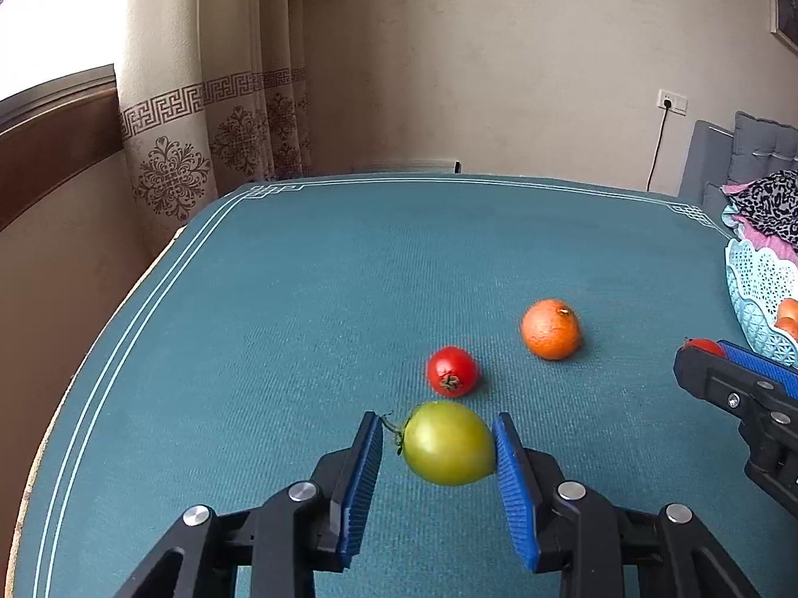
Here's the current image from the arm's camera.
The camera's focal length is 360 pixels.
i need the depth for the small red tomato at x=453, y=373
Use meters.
0.197

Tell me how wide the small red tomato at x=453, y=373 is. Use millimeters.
29

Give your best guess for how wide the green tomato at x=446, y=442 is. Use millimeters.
28

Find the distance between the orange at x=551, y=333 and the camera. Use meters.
0.217

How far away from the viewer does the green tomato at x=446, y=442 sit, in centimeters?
10.6

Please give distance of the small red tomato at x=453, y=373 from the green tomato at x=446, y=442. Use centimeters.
9.1

